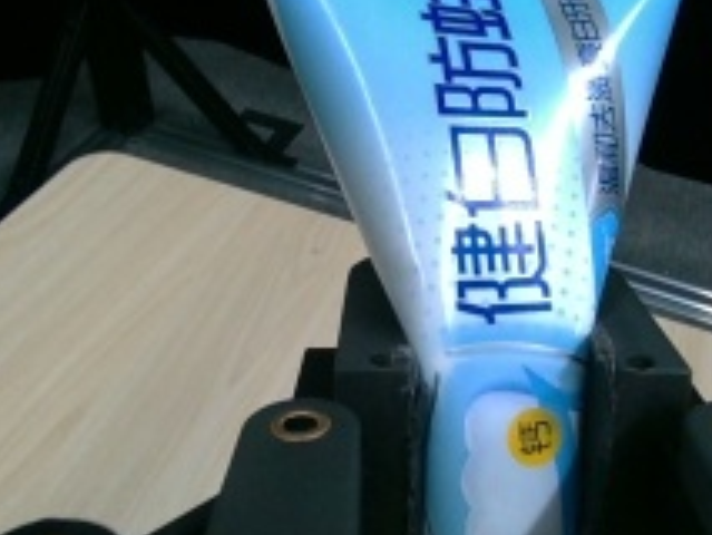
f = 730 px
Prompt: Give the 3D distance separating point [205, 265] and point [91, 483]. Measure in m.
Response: 0.133

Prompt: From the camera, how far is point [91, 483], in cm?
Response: 31.6

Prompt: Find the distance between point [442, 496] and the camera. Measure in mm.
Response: 79

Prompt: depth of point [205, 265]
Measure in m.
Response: 0.408

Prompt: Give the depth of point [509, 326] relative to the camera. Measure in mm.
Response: 79

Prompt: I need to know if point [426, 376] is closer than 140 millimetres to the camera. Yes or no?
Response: yes

